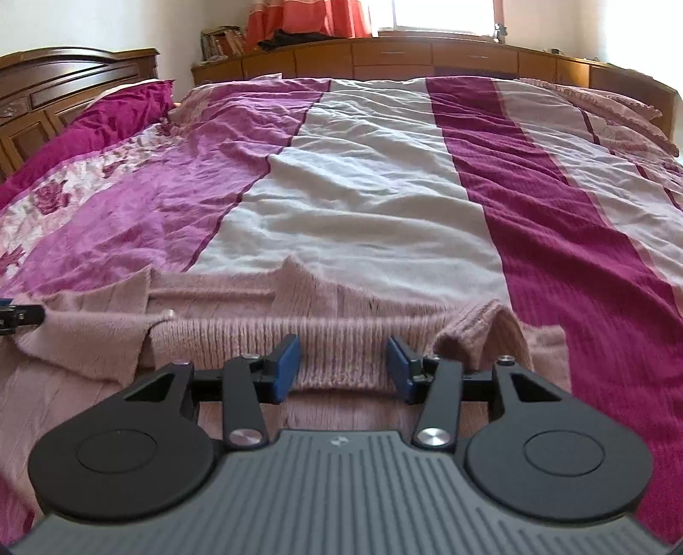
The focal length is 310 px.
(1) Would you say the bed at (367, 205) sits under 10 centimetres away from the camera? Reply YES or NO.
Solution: NO
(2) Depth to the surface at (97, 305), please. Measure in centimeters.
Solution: 25.1
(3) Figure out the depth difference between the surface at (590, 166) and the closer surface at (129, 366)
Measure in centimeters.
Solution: 22.5
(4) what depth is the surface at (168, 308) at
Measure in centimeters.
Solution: 24.4
